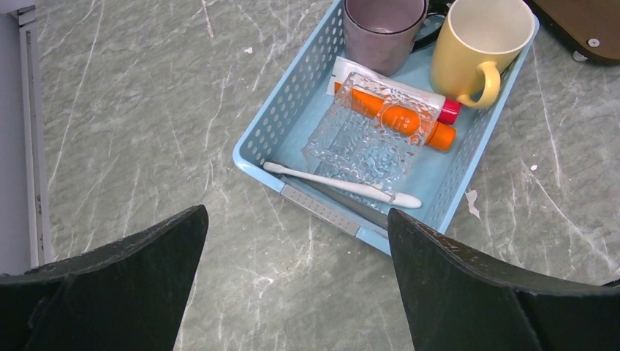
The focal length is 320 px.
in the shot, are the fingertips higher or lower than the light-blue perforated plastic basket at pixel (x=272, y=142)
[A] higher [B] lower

[B] lower

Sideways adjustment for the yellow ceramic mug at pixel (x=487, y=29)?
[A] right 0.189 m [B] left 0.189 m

[A] right 0.189 m

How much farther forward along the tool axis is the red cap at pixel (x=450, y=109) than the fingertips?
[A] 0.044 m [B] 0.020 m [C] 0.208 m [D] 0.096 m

[C] 0.208 m

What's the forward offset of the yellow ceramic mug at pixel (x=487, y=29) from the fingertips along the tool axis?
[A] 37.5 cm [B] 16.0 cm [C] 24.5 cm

[C] 24.5 cm

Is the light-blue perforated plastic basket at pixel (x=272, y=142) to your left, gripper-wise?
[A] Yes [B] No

[A] Yes

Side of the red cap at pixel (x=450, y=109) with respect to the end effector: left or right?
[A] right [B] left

[A] right

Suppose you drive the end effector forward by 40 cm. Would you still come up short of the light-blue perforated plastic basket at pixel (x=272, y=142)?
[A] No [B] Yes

[A] No

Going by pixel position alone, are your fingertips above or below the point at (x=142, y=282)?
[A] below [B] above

[B] above

